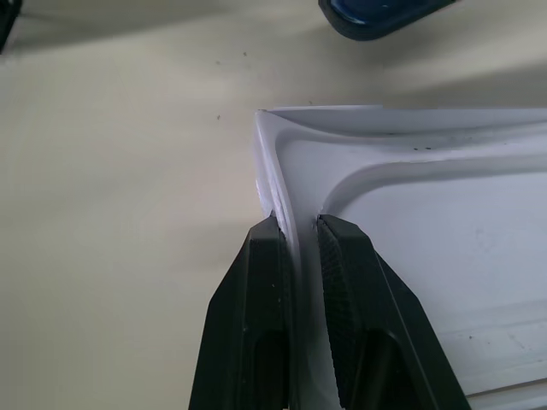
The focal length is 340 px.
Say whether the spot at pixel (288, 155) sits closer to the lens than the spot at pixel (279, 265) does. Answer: no
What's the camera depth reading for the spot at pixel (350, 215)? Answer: 10.7 centimetres
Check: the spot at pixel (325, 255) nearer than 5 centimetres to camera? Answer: no
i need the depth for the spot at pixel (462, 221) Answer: 11.1 centimetres
